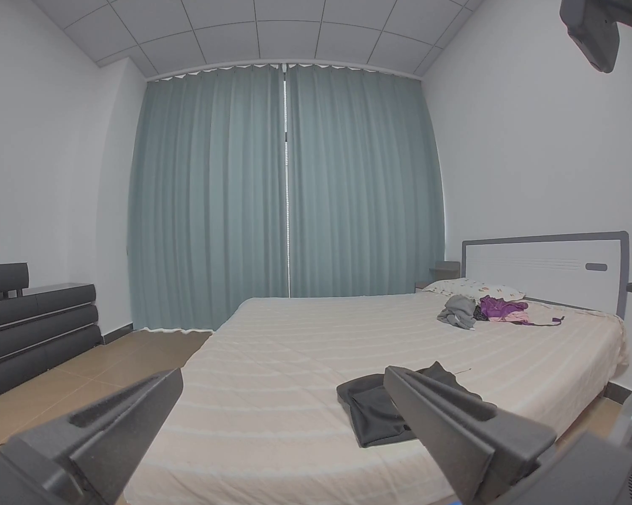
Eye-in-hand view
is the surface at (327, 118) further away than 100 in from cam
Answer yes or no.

no

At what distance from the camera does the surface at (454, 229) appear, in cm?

210.4 cm

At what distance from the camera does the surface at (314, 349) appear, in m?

0.714 m

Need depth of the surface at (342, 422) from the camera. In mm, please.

356 mm

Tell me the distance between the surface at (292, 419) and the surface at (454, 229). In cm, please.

235.5 cm

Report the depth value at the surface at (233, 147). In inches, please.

75.1 in

